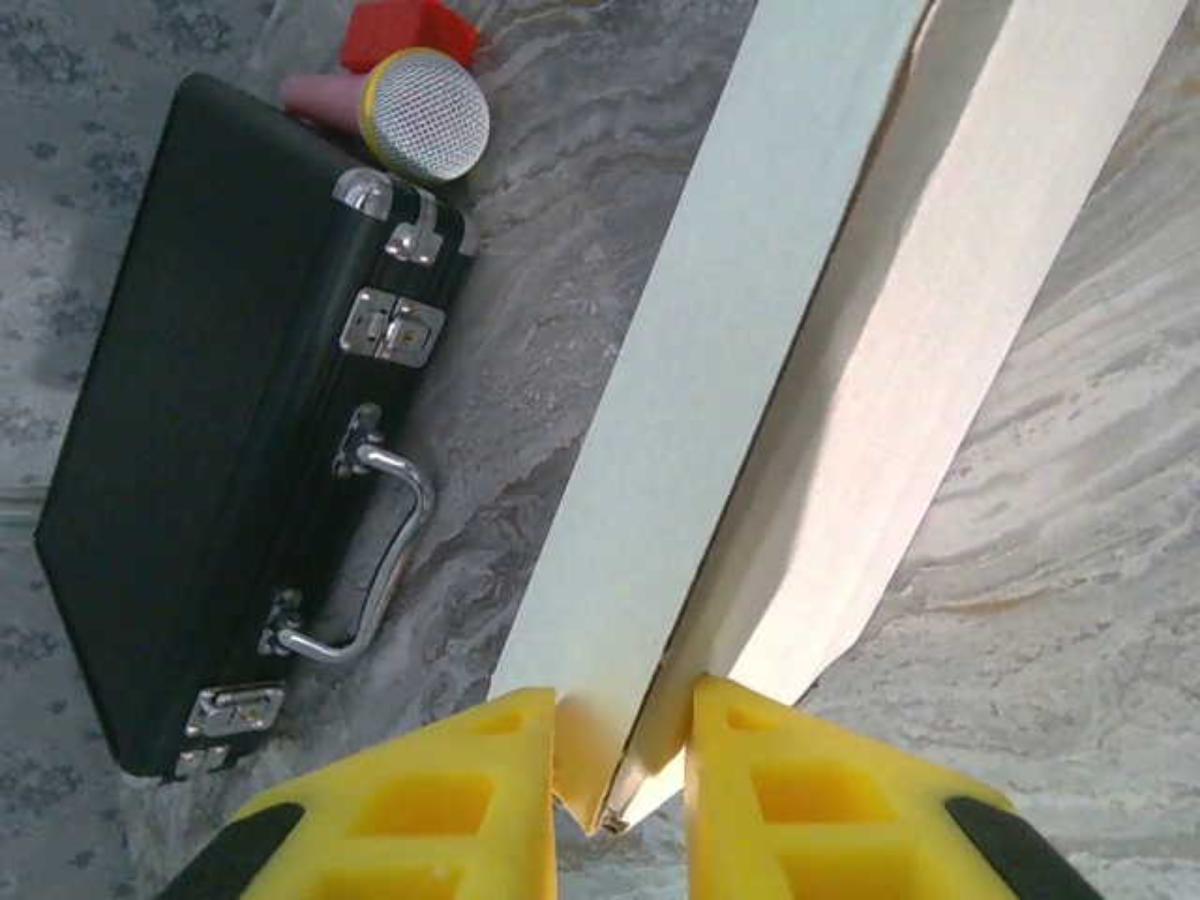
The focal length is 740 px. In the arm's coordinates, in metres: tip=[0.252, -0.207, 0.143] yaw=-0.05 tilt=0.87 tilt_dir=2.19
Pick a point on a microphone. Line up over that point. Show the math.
Microphone: pixel (428, 109)
Going straight down, the gripper lands at: (620, 727)
Offset right in the picture ≈ -0.153 m
Offset up in the picture ≈ 0.206 m
Picture right, in the arm's axes = (cos(yaw), sin(yaw)) = (cos(-0.05), sin(-0.05)) = (0.999, -0.050)
Picture up, in the arm's axes = (-sin(yaw), cos(yaw)) = (0.050, 0.999)
Move = offset right × picture right + offset up × picture up = -0.153 × (0.999, -0.050) + 0.206 × (0.050, 0.999) = (-0.143, 0.213) m
New position = tip + move = (0.252, -0.207) + (-0.143, 0.213) = (0.109, 0.006) m
Length of the move = √((-0.143)² + 0.213²) = 0.257 m
Lined up before the move (within 0.02 m)? 0.257 ≥ 0.02, so no
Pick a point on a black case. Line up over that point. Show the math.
Black case: pixel (188, 432)
Going straight down, the gripper lands at: (620, 727)
Offset right in the picture ≈ -0.276 m
Offset up in the picture ≈ 0.087 m
Picture right, in the arm's axes = (cos(yaw), sin(yaw)) = (cos(-0.05), sin(-0.05)) = (0.999, -0.050)
Picture up, in the arm's axes = (-sin(yaw), cos(yaw)) = (0.050, 0.999)
Move = offset right × picture right + offset up × picture up = -0.276 × (0.999, -0.050) + 0.087 × (0.050, 0.999) = (-0.271, 0.101) m
New position = tip + move = (0.252, -0.207) + (-0.271, 0.101) = (-0.019, -0.106) m
Length of the move = √((-0.271)² + 0.101²) = 0.289 m
Lined up before the move (within 0.02 m)? 0.289 ≥ 0.02, so no
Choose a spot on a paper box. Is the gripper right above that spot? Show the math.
Paper box: pixel (750, 338)
Going straight down, the gripper lands at: (620, 727)
Offset right in the picture ≈ 0.022 m
Offset up in the picture ≈ 0.047 m
Picture right, in the arm's axes = (cos(yaw), sin(yaw)) = (cos(-0.05), sin(-0.05)) = (0.999, -0.050)
Picture up, in the arm's axes = (-sin(yaw), cos(yaw)) = (0.050, 0.999)
Move = offset right × picture right + offset up × picture up = 0.022 × (0.999, -0.050) + 0.047 × (0.050, 0.999) = (0.024, 0.046) m
New position = tip + move = (0.252, -0.207) + (0.024, 0.046) = (0.276, -0.161) m
Length of the move = √(0.024² + 0.046²) = 0.052 m
Lined up (within 0.02 m)? 0.052 ≥ 0.02, so no
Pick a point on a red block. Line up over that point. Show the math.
Red block: pixel (404, 29)
Going straight down, the gripper lands at: (620, 727)
Offset right in the picture ≈ -0.178 m
Offset up in the picture ≈ 0.258 m
Picture right, in the arm's axes = (cos(yaw), sin(yaw)) = (cos(-0.05), sin(-0.05)) = (0.999, -0.050)
Picture up, in the arm's axes = (-sin(yaw), cos(yaw)) = (0.050, 0.999)
Move = offset right × picture right + offset up × picture up = -0.178 × (0.999, -0.050) + 0.258 × (0.050, 0.999) = (-0.165, 0.267) m
New position = tip + move = (0.252, -0.207) + (-0.165, 0.267) = (0.087, 0.060) m
Length of the move = √((-0.165)² + 0.267²) = 0.314 m
Lined up before the move (within 0.02 m)? 0.314 ≥ 0.02, so no
